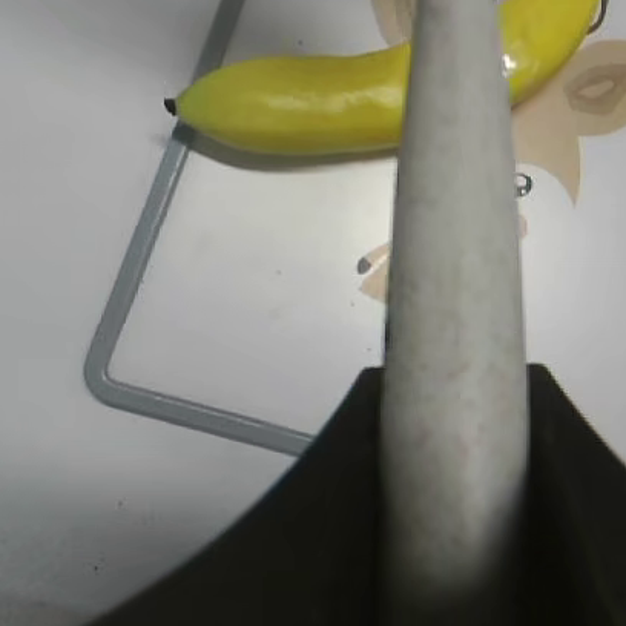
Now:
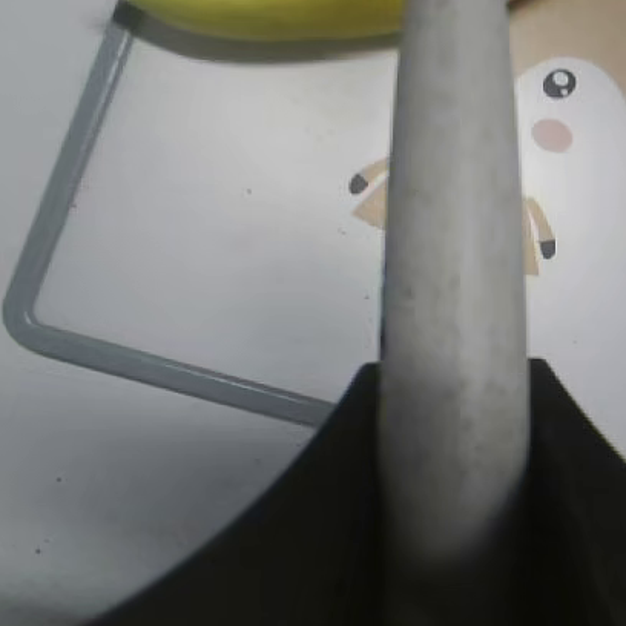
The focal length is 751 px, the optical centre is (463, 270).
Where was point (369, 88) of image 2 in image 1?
[374, 189]
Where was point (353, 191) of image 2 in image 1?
[360, 271]
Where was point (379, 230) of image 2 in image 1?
[380, 303]
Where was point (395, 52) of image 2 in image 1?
[394, 159]
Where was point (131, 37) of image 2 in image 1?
[187, 150]
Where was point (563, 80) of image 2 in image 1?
[523, 182]
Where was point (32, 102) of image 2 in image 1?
[106, 200]
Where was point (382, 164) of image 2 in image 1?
[383, 249]
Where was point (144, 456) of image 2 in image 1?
[191, 485]
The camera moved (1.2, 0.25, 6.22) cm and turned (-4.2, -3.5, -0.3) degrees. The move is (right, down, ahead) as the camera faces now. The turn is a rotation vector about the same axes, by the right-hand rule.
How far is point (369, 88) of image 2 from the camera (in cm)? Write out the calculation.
In image 1: (374, 189)
Lens distortion: small
Without the rotation = (374, 189) rotated by (4.2, 3.5, 0.3) degrees = (420, 133)
Shift in x = 420 − 369 = 51 px
Pixels from centre = 420 − 463 = -43 px
Depth = (focal length × move right − pixels from centre × move ahead) ÷ shift = (751 × 1.2 − (-43) × 6.22) ÷ 51 = (901.2 − (-267.46)) ÷ 51 = 1168.66 ÷ 51 = 22.9 cm
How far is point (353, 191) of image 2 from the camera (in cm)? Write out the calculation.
In image 1: (360, 271)
Lens distortion: small
Without the rotation = (360, 271) rotated by (4.2, 3.5, 0.3) degrees = (406, 216)
Shift in x = 406 − 353 = 53 px
Pixels from centre = 406 − 463 = -57 px
Depth = (focal length × move right − pixels from centre × move ahead) ÷ shift = (751 × 1.2 − (-57) × 6.22) ÷ 53 = (901.2 − (-354.54)) ÷ 53 = 1255.74 ÷ 53 = 23.7 cm
